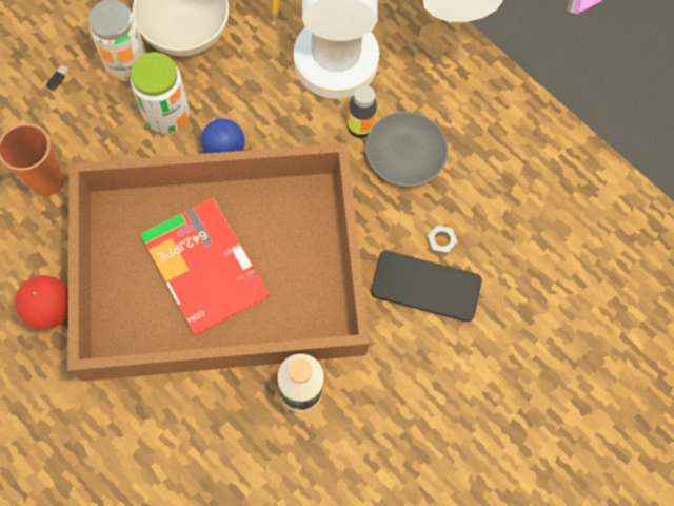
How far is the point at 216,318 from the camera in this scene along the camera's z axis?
3.991 ft

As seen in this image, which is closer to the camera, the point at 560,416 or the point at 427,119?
the point at 560,416

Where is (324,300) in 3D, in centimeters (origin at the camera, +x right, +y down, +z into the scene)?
(-1.8, 7.0, 124.2)

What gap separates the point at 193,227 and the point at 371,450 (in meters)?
0.41

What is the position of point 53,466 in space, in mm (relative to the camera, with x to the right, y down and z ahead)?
(-383, 288, 1154)

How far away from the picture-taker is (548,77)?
2.42m

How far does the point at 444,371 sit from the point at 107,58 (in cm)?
68.5

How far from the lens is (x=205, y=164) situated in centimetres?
124.0

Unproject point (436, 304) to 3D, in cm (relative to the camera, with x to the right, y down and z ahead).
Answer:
(14.4, 7.4, 124.1)

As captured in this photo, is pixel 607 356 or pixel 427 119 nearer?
pixel 607 356

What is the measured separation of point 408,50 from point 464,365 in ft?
1.72

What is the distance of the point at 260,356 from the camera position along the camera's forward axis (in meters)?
1.16

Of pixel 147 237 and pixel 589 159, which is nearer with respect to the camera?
pixel 147 237

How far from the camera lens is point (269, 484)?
115.6 cm

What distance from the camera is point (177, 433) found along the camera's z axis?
1174 millimetres

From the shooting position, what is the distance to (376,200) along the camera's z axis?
1.30 m

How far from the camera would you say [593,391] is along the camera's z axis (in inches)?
47.79

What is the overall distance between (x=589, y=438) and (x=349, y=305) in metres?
0.38

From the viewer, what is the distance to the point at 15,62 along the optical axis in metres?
1.36

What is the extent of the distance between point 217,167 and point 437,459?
0.52 metres

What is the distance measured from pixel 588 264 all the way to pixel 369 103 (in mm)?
405
